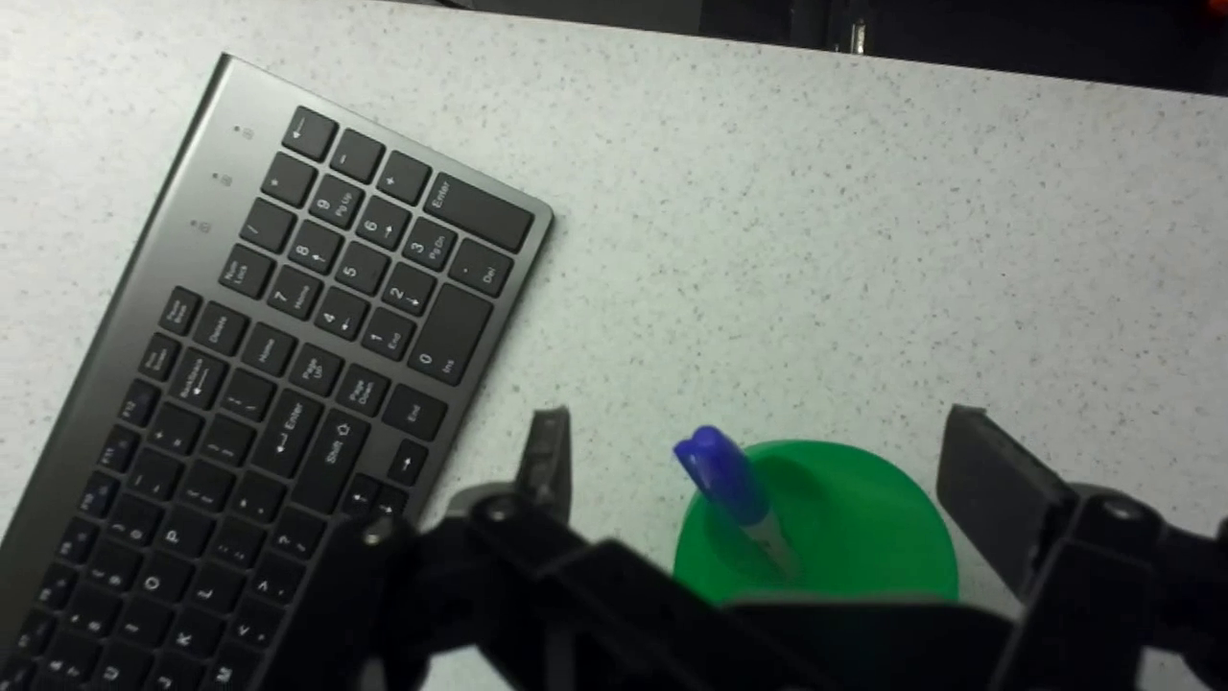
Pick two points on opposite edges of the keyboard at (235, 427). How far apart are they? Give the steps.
Actual size ~ 14.0 cm
Edge pixels: (84, 358), (422, 512)
Size in pixels = sqrt((422 - 84)**2 + (512 - 358)**2) = 371 px
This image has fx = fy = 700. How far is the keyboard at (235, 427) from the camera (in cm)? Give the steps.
Distance = focal length * actual size / size in pixels = 700 * 14.0 / 371 = 26.4 cm
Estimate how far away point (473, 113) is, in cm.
27.9
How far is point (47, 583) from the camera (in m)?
0.266
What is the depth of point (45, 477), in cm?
26.7
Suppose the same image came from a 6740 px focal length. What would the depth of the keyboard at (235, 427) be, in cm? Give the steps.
Distance = focal length * actual size / size in pixels = 6740 * 14.0 / 371 = 254.3 cm
